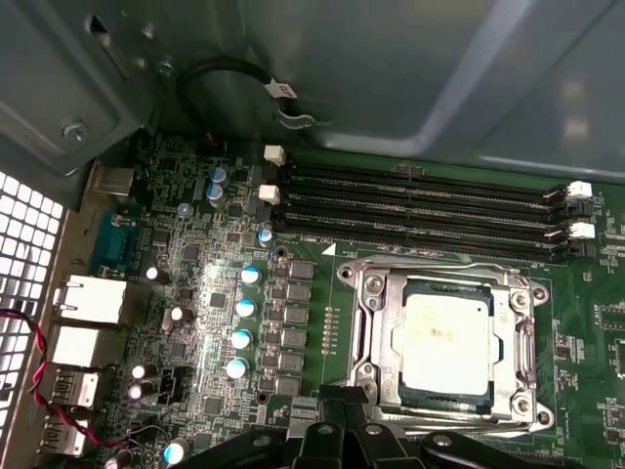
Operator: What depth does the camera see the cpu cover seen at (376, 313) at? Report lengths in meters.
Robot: 0.176 m.
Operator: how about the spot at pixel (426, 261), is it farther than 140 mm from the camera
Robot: Yes.
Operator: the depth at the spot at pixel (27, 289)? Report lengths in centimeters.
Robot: 13.5 cm.
